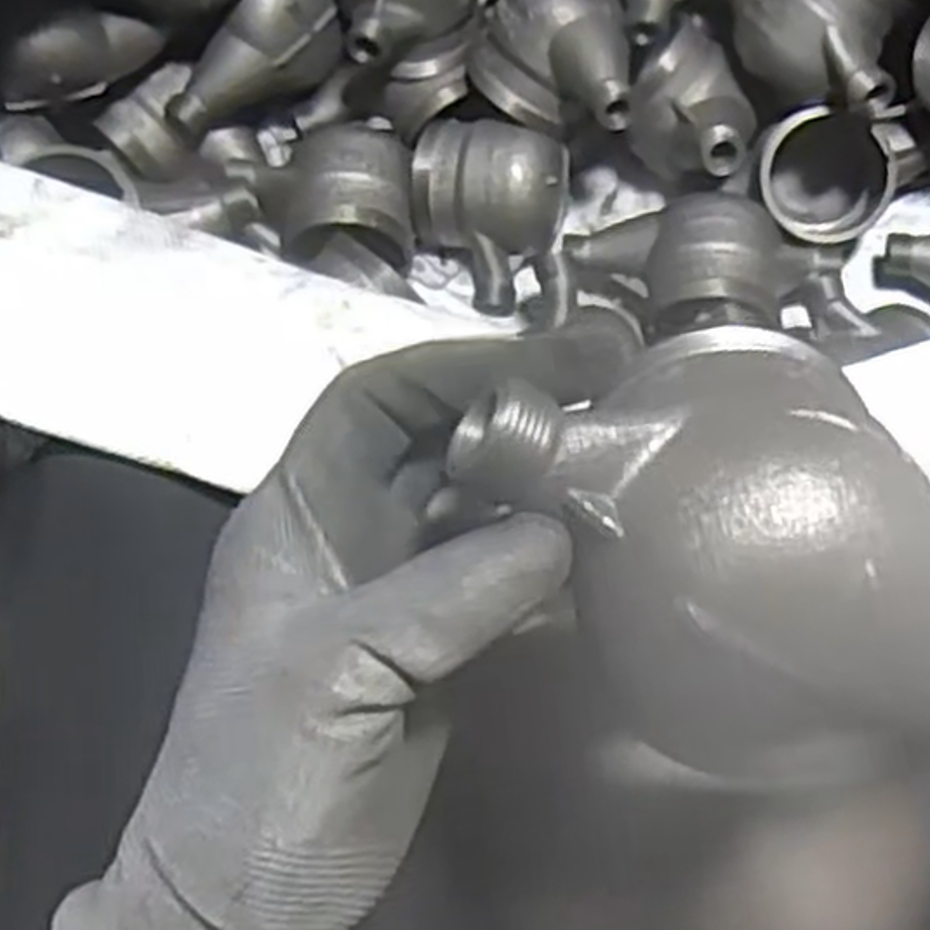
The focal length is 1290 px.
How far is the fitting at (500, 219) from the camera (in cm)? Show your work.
Endpoints: (492, 119), (492, 315)
Actual size ≈ 11.7 cm
Size in pixels = 315 − 119 = 196 px
Depth = focal length × actual size ÷ size in pixels = 1290 × 11.7 ÷ 196 = 77.0 cm
